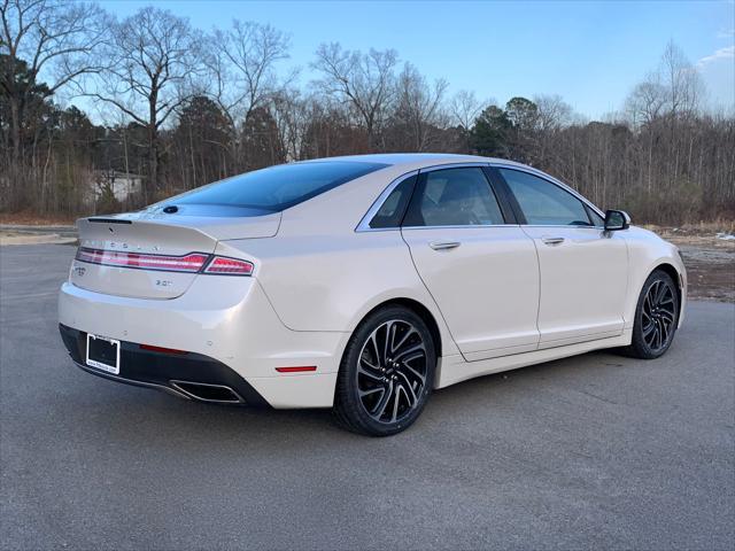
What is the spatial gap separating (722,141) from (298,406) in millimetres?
45380

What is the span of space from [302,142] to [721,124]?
3194 cm

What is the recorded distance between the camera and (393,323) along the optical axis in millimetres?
3744

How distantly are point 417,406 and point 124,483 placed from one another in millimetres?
1650

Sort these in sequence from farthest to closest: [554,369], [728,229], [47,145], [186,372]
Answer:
[47,145], [728,229], [554,369], [186,372]

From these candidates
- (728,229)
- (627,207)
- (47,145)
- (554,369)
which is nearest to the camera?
(554,369)

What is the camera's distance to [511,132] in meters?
64.1

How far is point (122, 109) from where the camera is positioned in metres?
51.6

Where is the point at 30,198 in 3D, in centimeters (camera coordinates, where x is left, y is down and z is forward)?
(2056, -473, 4056)

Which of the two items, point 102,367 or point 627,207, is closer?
point 102,367

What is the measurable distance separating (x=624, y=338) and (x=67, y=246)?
19223 millimetres

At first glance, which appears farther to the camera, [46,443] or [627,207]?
[627,207]

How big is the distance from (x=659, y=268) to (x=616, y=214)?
2.90 feet

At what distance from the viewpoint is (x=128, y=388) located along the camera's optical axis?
468 cm

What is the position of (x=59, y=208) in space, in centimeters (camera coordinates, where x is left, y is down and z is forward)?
(1850, -403, 3991)

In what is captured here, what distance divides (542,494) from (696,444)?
122 centimetres

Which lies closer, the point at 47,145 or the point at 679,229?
the point at 679,229

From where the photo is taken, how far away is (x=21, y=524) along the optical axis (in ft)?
9.08

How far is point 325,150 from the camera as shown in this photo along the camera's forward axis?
57531mm

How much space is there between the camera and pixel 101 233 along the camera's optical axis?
3707mm

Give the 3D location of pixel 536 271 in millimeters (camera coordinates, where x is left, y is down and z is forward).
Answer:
(-1165, -28, 4574)

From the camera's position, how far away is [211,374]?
321cm

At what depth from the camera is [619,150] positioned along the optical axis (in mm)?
43219
